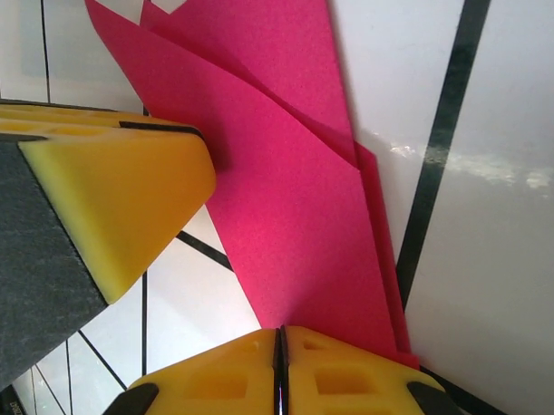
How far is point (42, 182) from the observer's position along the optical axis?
2.47 inches

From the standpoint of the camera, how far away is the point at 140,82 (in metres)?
0.114

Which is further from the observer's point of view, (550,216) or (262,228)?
(262,228)

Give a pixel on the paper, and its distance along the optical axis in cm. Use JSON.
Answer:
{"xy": [292, 201], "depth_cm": 8.5}

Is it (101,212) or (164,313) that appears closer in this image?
(101,212)

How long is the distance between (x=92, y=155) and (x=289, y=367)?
0.055 m

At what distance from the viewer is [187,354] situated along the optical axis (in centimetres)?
13.3

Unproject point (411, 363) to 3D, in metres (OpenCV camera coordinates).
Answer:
(0.027, 0.032, 0.072)

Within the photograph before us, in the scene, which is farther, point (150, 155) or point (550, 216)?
point (150, 155)

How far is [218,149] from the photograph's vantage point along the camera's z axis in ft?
0.320

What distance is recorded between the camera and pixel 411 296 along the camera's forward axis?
0.234 ft

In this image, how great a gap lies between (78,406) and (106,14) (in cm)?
24.9

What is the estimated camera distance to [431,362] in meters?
0.071

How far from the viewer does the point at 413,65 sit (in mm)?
65

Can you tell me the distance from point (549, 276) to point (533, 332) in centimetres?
1.0

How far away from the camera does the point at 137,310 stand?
15.5 cm

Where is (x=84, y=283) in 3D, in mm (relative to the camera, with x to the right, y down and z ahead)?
(-39, 15, 71)

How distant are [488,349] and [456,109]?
1.68 inches
